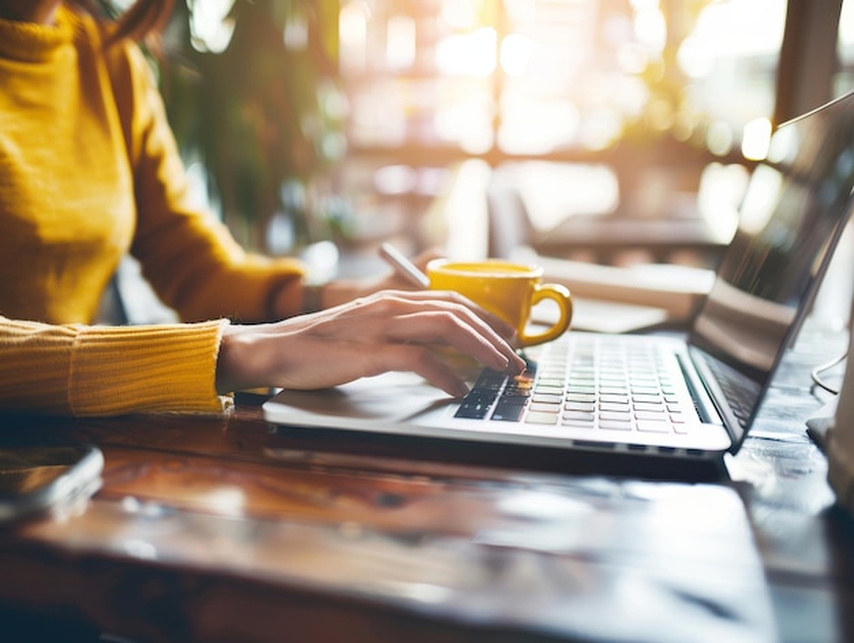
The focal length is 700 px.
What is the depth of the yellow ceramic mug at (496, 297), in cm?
66.9
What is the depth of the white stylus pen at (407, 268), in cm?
75.9
